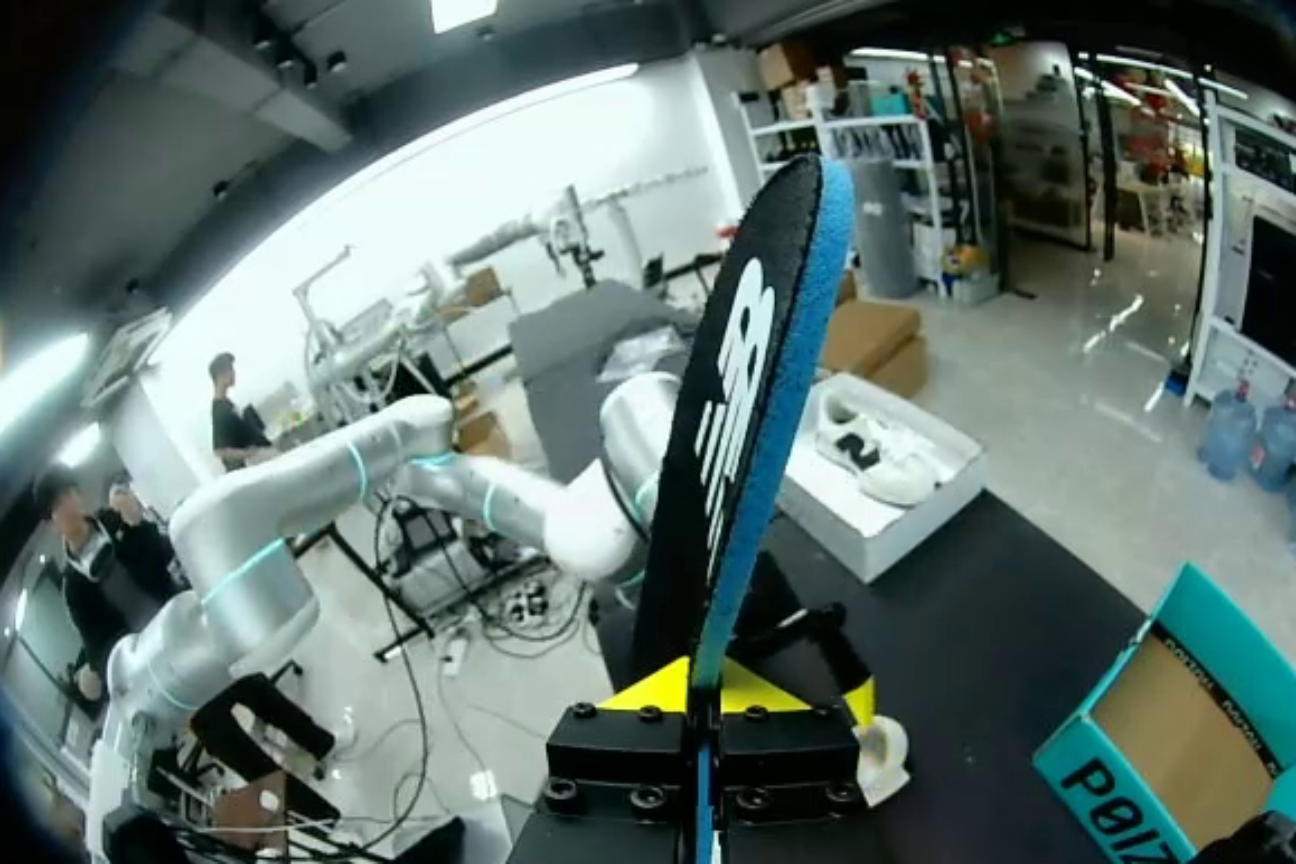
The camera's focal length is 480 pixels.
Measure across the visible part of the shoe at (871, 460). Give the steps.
Physical span ≈ 12.3 cm
Opposite edges: (859, 486), (889, 423)
Apparent span = √((889 − 859)² + (486 − 423)²) = 70 px
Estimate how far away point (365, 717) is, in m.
1.600
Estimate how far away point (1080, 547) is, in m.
1.380
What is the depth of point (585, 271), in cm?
154.8
